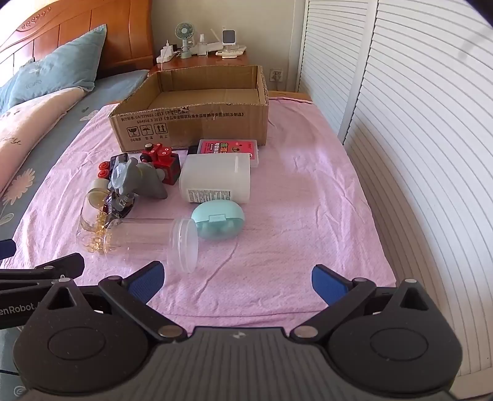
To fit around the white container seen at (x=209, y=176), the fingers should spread 3.2 inches.
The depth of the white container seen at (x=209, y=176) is 10.4 inches.
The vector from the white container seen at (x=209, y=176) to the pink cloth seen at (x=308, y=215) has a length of 5.1 inches.
